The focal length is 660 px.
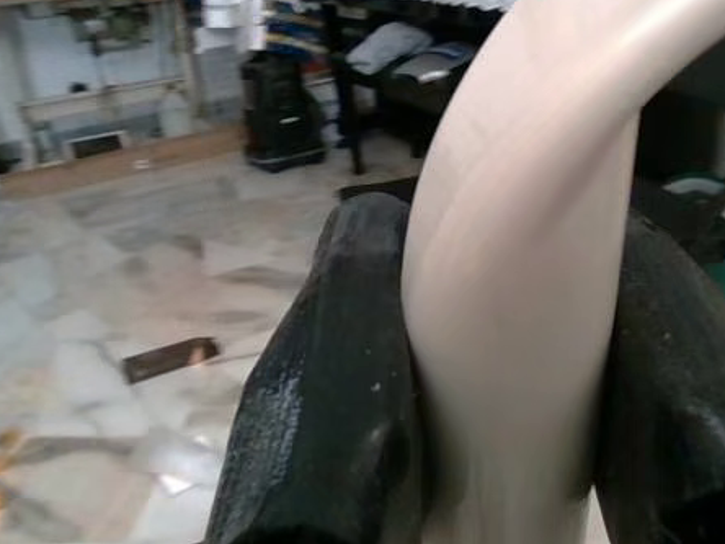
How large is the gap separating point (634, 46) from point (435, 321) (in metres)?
0.038

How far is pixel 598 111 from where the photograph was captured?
0.067 meters

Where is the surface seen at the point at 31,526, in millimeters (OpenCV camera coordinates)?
(-529, 407, 1130)

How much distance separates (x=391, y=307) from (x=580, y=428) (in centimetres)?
2.4

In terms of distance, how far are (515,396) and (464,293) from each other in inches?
0.50

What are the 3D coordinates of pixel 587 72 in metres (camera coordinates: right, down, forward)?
(0.025, -0.022, 0.069)

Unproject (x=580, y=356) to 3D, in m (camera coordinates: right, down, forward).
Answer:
(0.021, 0.008, 0.063)

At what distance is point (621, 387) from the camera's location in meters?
0.066

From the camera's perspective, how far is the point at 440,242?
59mm

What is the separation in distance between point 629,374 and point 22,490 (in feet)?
4.400

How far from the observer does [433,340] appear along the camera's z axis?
64 mm

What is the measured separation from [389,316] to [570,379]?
1.9 centimetres

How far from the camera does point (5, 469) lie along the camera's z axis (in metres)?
1.253

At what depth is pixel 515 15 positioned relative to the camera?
0.074 meters

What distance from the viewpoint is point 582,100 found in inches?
2.65

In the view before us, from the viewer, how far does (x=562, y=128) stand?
65mm

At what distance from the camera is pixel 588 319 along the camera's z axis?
0.060m

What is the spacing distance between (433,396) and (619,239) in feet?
0.080
